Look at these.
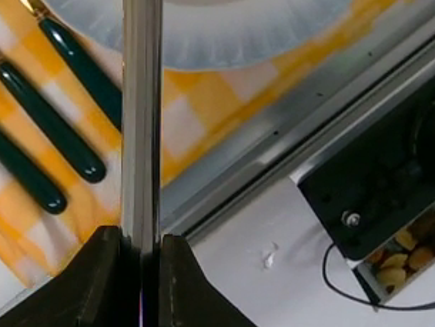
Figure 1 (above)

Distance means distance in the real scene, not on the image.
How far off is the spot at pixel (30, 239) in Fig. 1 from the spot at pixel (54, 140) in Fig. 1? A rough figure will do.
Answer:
6 centimeters.
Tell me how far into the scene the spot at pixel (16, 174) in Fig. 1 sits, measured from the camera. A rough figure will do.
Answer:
30 centimeters.
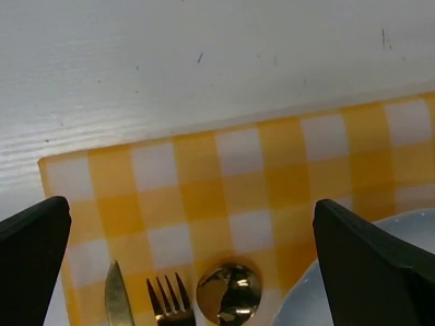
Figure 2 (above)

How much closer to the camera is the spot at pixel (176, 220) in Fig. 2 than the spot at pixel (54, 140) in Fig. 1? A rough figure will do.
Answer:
4 centimeters.
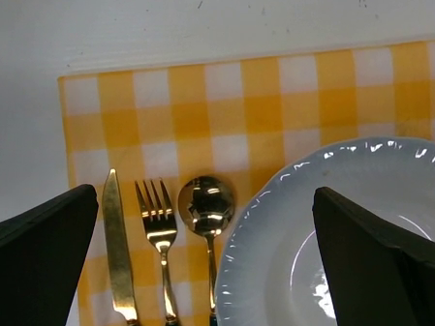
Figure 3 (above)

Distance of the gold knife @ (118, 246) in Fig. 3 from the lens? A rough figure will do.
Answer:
28 centimeters.
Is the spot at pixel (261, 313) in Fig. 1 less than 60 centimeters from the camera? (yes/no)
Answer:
Yes.
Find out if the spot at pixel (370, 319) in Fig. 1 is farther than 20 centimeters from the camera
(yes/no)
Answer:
Yes.
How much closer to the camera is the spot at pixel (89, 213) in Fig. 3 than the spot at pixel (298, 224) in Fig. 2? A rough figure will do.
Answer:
12 centimeters.
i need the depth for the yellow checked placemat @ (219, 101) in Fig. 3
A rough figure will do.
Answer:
26 centimeters.
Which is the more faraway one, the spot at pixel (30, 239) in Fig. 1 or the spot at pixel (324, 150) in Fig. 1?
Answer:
The spot at pixel (324, 150) in Fig. 1.
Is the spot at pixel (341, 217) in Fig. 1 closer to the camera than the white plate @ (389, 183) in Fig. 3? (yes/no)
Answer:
No.
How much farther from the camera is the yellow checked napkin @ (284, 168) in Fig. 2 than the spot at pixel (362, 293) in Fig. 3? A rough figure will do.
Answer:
16 centimeters.
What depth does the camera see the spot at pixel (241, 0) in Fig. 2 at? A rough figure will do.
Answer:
26 centimeters.
